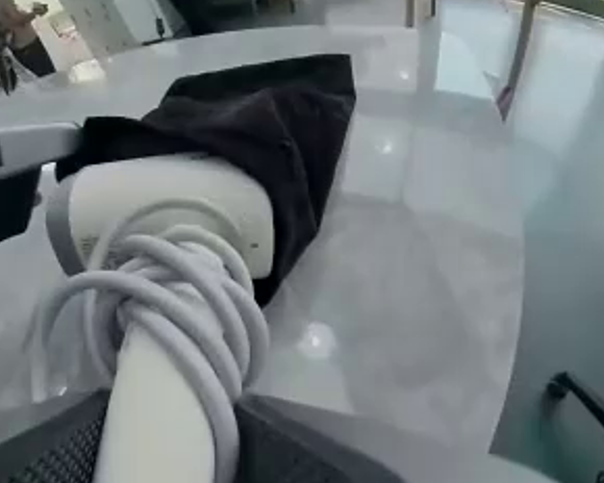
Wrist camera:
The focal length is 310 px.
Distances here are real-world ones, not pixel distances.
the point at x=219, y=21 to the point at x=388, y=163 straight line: 2.643 meters.
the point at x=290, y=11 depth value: 2.136 meters.
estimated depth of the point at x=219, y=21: 2.232 meters.
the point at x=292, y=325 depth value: 0.247 meters.
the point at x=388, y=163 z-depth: 0.329 meters.
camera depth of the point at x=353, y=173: 0.323 meters.
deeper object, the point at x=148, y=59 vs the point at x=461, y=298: The point at x=148, y=59.
